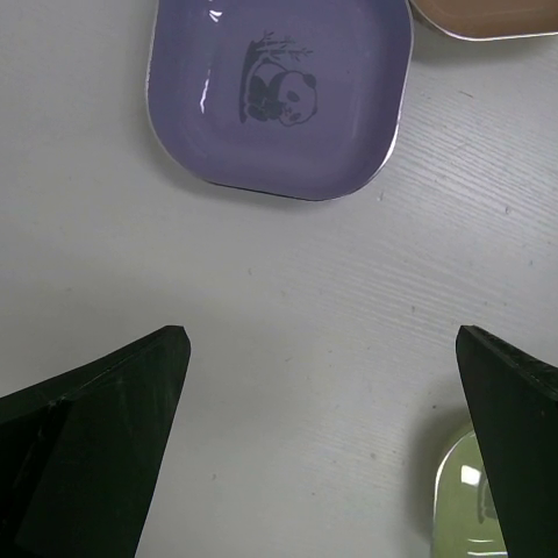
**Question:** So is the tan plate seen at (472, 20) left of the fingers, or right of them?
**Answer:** right

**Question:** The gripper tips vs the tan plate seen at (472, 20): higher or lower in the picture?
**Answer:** lower

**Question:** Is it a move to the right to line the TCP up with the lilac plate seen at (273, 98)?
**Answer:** no

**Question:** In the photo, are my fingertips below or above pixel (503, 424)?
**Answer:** above

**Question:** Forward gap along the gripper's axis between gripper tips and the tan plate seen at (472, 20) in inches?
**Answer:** 9 in

